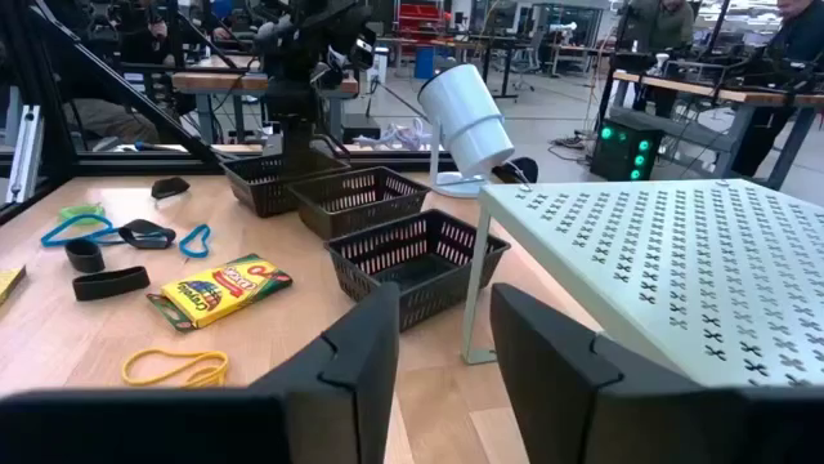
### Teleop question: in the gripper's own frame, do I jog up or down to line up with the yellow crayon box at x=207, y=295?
down

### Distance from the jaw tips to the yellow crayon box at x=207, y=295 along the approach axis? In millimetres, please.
242

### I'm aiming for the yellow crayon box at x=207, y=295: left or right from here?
left

